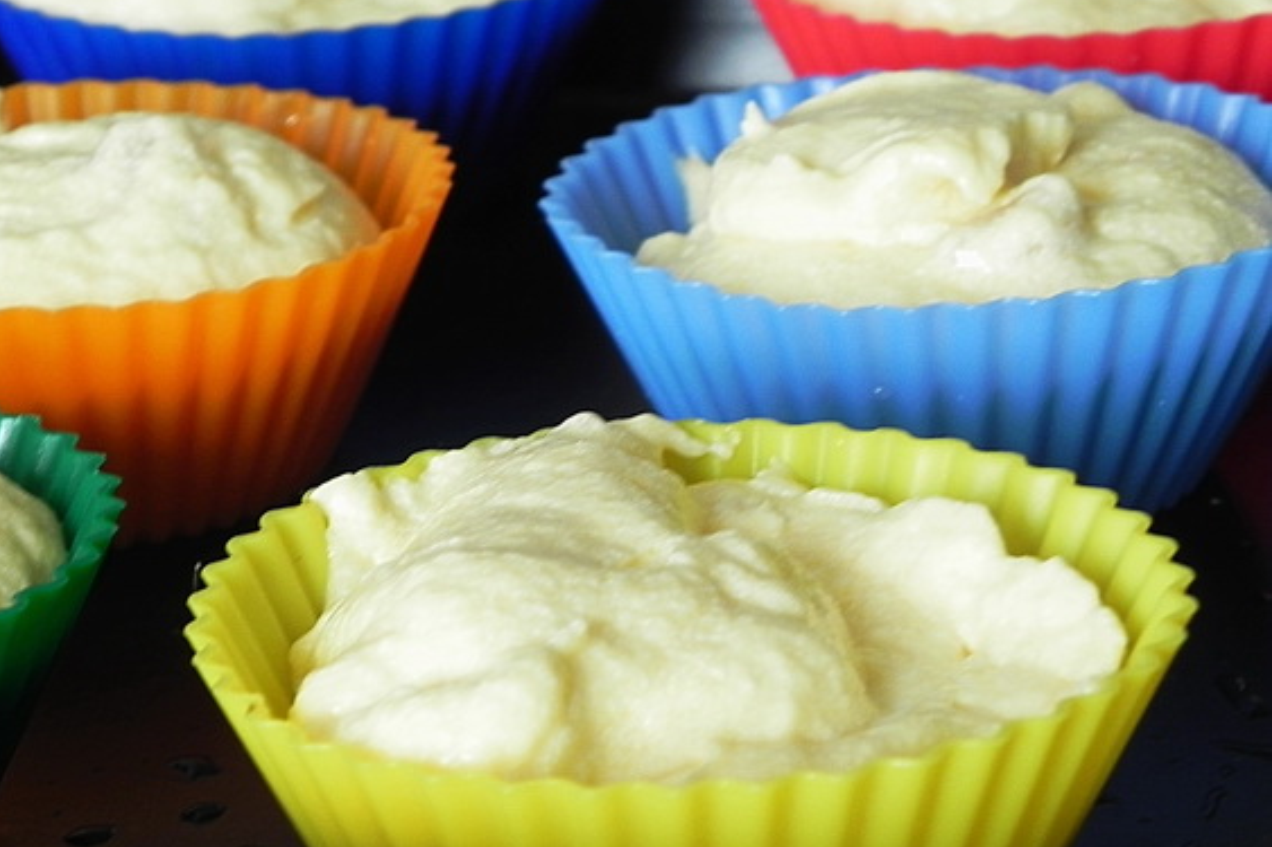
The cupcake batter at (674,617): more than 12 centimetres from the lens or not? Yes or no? Yes.
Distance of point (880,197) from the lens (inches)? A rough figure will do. 11
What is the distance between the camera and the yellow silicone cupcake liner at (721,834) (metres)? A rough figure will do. 0.21
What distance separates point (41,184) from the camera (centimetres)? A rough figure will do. 30
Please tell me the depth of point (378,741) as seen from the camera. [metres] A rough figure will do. 0.22
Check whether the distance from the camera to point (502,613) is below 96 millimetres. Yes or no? No.
